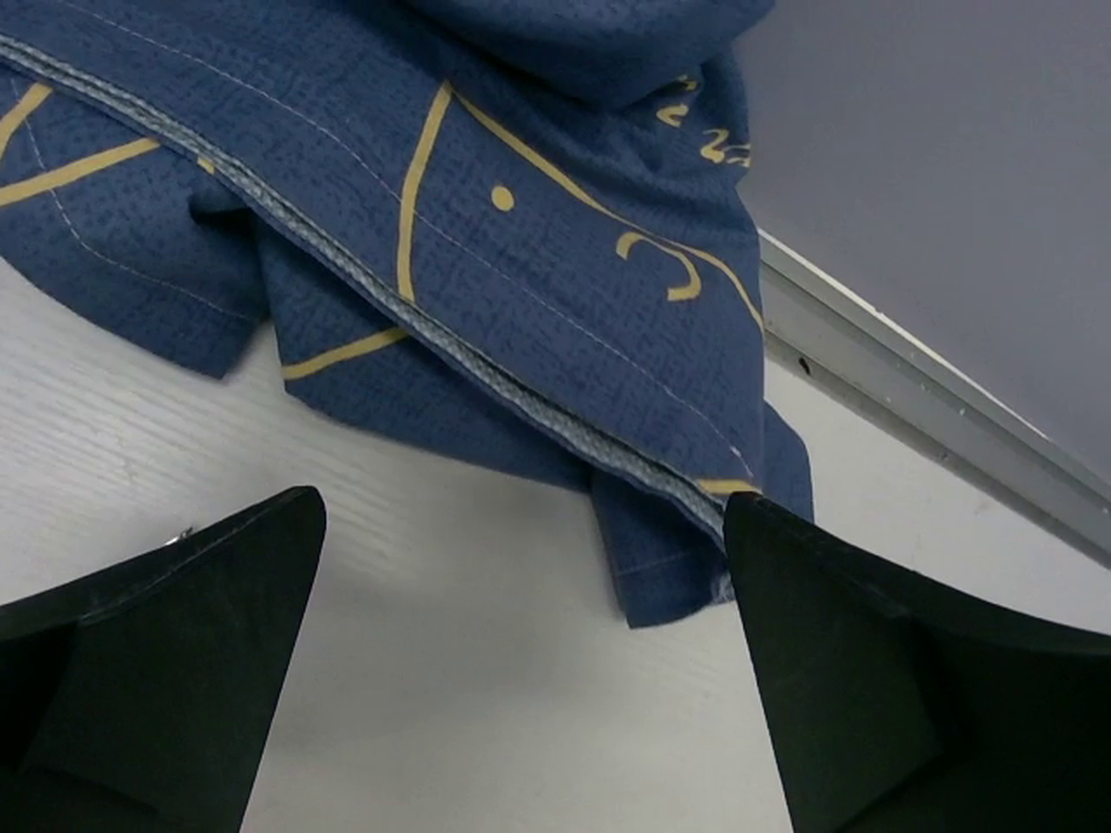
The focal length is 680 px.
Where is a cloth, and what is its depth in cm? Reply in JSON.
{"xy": [492, 243], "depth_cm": 17.5}
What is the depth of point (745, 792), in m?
0.257
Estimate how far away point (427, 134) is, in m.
0.174
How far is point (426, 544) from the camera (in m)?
0.220
